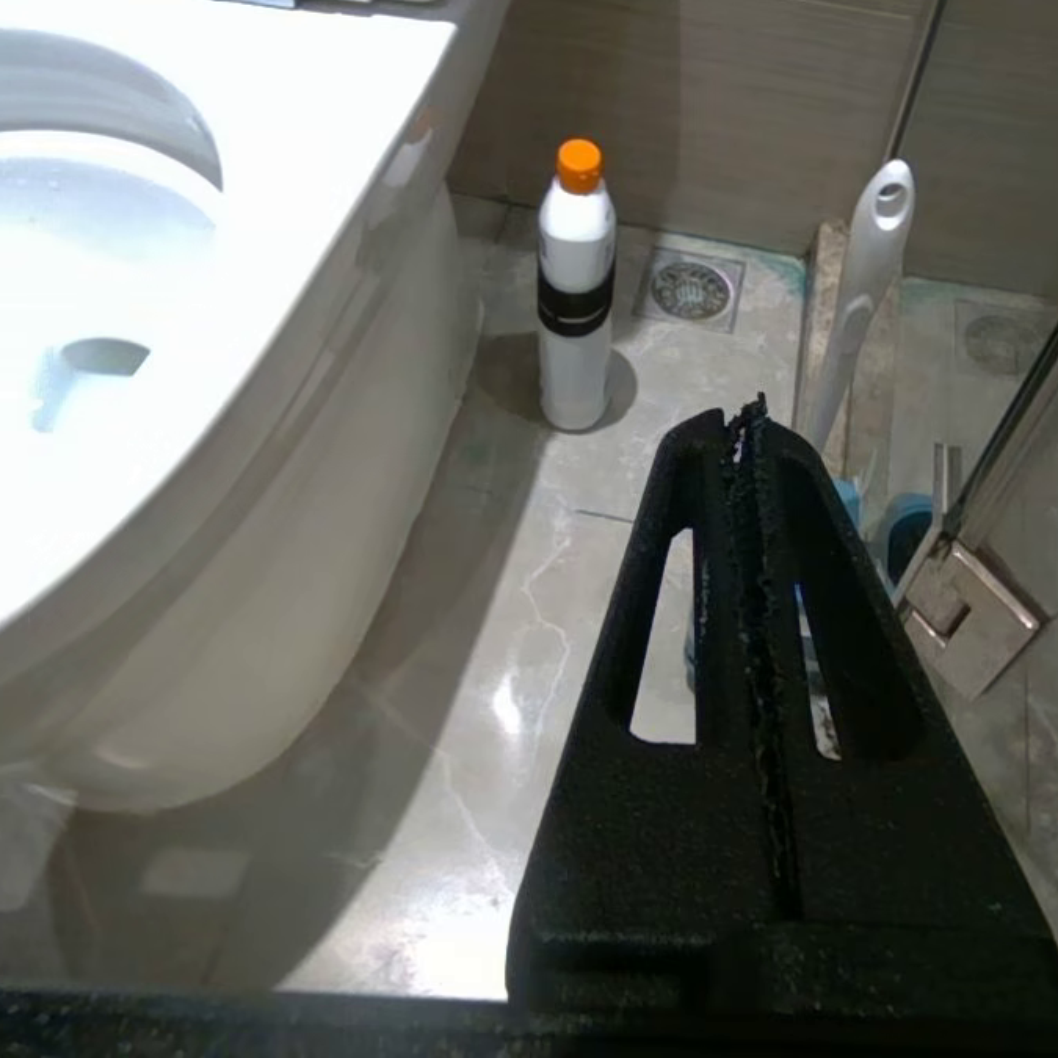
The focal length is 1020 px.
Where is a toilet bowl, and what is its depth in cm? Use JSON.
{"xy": [18, 402], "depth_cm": 61.7}
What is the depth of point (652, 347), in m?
0.980
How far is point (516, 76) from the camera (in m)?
0.944
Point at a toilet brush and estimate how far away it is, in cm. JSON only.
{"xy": [865, 290], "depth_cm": 48.7}
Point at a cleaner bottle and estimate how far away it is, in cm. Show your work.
Pixel: (576, 297)
Edges: (536, 284), (613, 284)
Apparent span = 613 − 536 = 77 px
Physical span ≈ 5.9 cm
Depth = focal length × physical span / apparent span = 1020 × 5.9 / 77 = 78.2 cm
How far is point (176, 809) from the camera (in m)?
0.714
